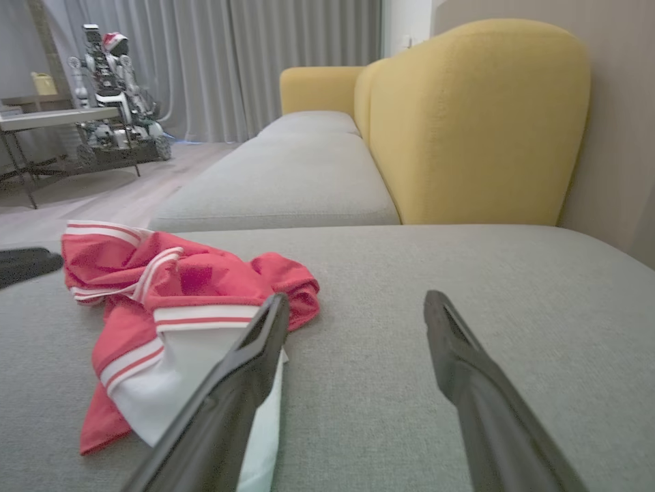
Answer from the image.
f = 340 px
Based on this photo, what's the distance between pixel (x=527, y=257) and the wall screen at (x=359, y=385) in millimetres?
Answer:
I can't tell, because I don't see any wall screen.
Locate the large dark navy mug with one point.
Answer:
The camera can't see the large dark navy mug from here.
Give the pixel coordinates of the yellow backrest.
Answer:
(x=473, y=124)
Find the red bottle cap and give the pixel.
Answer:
I don't see a red bottle cap.
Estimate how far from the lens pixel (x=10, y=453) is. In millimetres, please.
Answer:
224 mm.
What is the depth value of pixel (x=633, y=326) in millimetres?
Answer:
286 mm.
